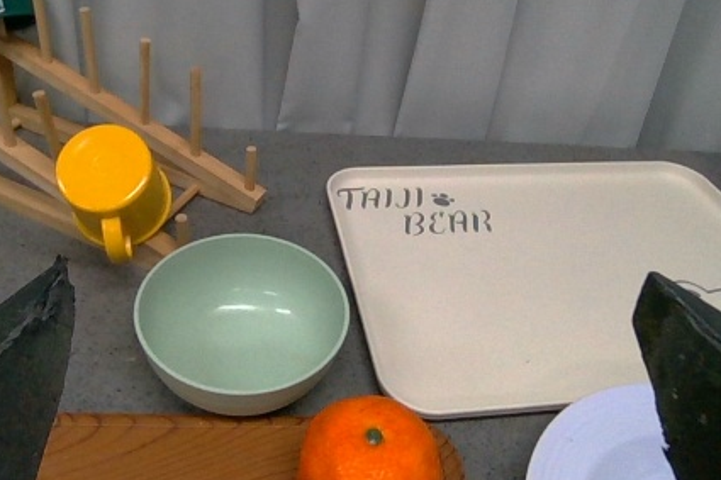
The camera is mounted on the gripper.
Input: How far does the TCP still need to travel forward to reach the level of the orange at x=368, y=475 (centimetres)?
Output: The orange at x=368, y=475 is 12.2 centimetres ahead.
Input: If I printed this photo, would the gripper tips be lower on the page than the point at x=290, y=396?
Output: No.
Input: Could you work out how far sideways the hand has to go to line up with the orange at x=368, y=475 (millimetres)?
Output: That's 28 millimetres to the right.
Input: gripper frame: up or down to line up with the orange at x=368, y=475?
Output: Go down.
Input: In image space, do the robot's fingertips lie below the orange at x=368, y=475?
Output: No.
